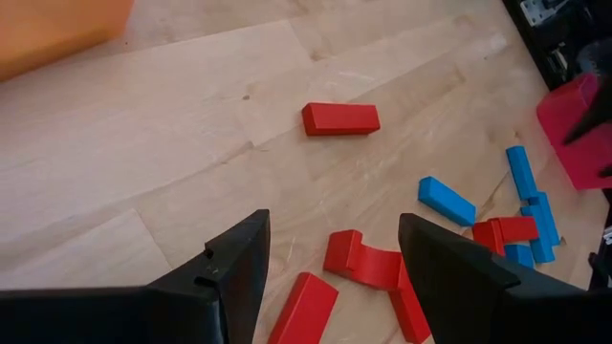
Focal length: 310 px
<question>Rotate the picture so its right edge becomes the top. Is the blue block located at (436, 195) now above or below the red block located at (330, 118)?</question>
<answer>Above</answer>
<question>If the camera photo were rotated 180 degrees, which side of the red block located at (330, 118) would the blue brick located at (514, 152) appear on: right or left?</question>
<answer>Left</answer>
